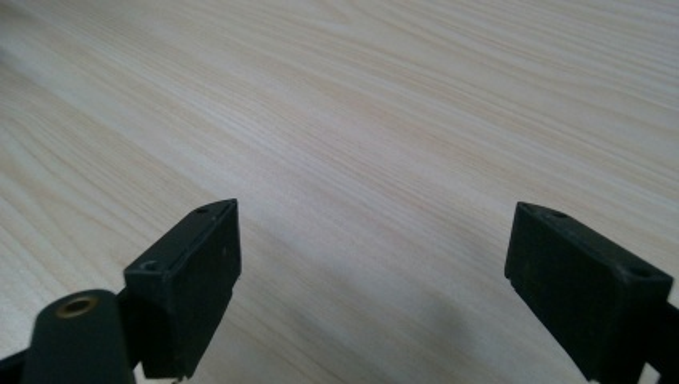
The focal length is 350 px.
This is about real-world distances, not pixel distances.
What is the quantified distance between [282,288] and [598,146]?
157mm

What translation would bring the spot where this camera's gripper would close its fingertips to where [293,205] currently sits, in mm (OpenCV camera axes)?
(-27, -1, 28)

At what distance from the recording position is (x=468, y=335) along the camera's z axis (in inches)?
4.58

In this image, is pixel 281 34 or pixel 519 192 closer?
pixel 519 192

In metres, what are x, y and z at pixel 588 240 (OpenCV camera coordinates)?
(0.051, 0.010, 0.071)

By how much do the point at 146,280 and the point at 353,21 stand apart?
0.624ft

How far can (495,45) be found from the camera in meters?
0.199

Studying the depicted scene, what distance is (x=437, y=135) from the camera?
0.162 metres

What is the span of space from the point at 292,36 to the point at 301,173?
0.094 m

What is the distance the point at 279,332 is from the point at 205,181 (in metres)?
0.069

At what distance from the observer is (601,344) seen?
64mm

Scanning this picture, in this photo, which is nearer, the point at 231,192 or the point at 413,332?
the point at 413,332

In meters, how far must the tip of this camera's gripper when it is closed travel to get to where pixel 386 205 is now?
0.031

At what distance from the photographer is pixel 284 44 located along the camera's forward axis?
0.631ft

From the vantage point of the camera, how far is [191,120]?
16.2cm

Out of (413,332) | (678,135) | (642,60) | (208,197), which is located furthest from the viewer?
(642,60)

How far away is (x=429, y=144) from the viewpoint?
0.521 ft

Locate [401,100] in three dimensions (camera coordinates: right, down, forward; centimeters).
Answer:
(3.1, -4.6, 17.3)

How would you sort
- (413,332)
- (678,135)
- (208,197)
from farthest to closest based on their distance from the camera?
1. (678,135)
2. (208,197)
3. (413,332)

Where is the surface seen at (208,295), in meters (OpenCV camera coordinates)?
(-0.029, 0.023, 0.077)

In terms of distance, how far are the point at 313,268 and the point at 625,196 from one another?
0.136 m

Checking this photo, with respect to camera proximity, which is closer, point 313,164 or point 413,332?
point 413,332

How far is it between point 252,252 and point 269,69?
0.101 meters

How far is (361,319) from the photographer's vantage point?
4.66 inches

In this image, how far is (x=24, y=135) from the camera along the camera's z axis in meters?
0.155

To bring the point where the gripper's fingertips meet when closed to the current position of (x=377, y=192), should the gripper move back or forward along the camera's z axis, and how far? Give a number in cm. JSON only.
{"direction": "forward", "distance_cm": 3.2}

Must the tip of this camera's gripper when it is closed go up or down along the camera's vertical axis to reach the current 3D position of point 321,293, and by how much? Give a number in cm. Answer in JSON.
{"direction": "down", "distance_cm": 2.9}
